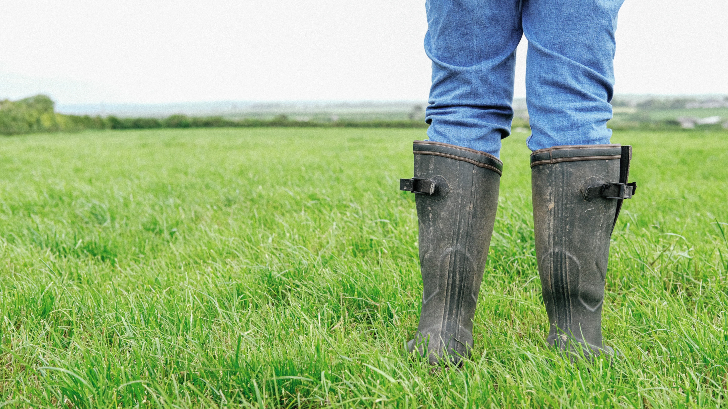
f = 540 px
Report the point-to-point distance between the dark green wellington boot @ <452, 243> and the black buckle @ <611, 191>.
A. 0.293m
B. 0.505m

A

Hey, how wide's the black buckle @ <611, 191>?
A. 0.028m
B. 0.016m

A

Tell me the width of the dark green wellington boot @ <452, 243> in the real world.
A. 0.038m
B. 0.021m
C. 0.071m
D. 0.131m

D

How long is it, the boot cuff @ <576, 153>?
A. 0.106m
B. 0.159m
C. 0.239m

B

